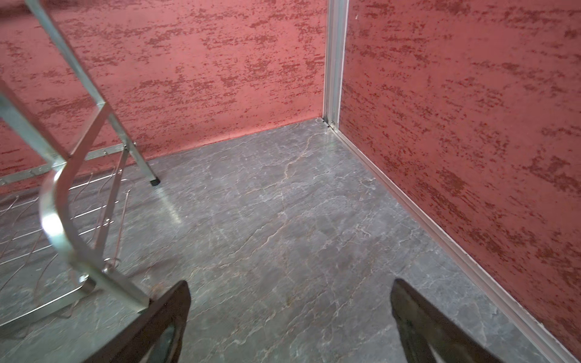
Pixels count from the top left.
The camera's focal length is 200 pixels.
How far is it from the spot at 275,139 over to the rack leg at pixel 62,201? 358 millimeters
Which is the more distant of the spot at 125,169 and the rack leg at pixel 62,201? the spot at 125,169
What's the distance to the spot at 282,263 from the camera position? 262 millimeters
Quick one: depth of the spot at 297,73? 488 millimeters
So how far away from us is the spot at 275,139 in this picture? 472 millimeters
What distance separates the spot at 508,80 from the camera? 207 millimeters
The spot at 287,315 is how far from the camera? 220 millimeters
